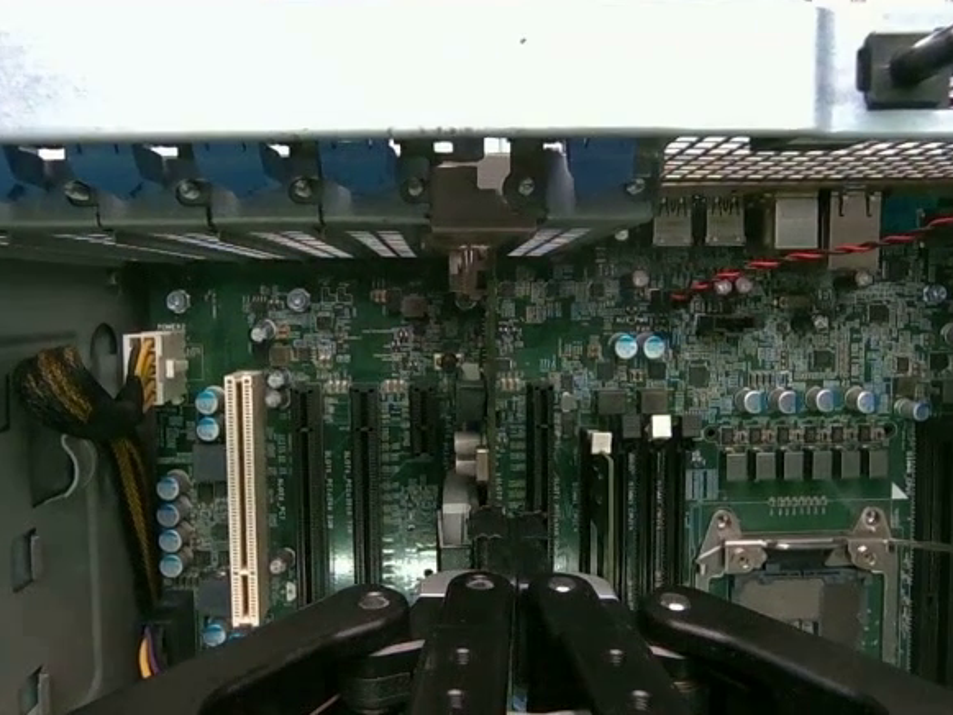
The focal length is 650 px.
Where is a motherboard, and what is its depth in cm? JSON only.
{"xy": [383, 427], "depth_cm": 22.7}
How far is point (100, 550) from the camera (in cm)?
20.3
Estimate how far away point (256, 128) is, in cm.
7.6
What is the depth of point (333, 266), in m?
0.23
